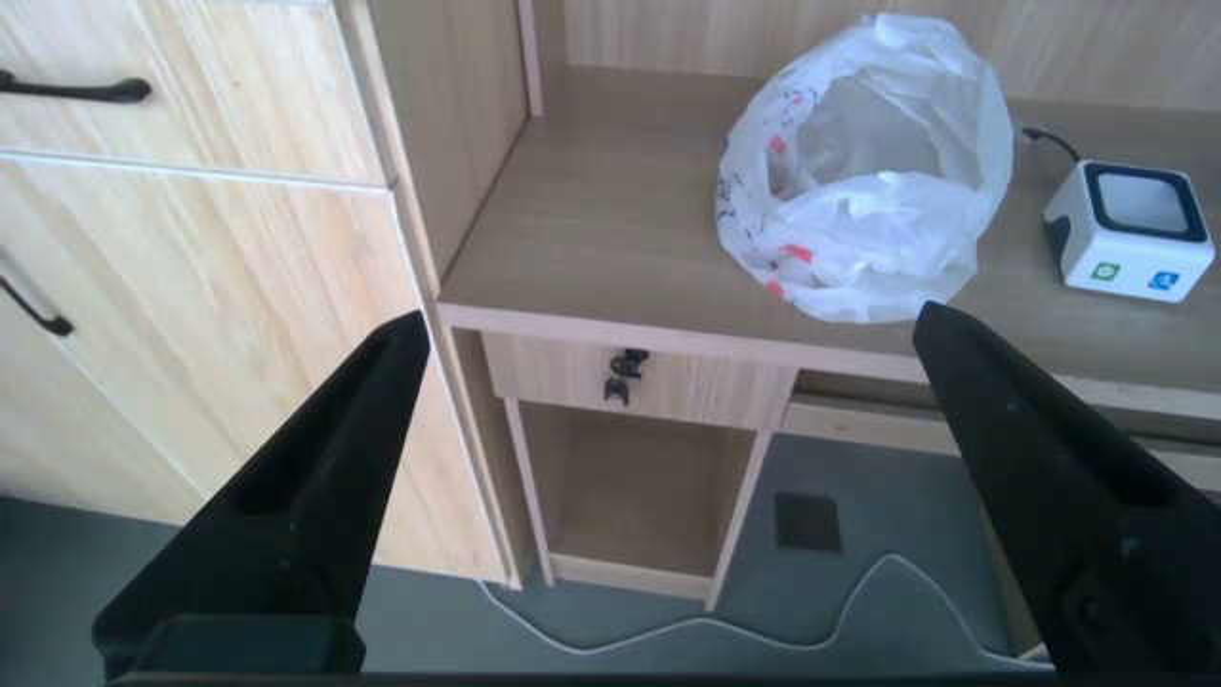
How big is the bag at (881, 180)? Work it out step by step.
Real span ≈ 26.1 cm
Edge pixels: (777, 76), (974, 273)
Span in the image = √((974 − 777)² + (273 − 76)²) = 279 px
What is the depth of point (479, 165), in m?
0.60
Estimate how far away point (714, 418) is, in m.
0.62
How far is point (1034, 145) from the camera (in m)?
0.71
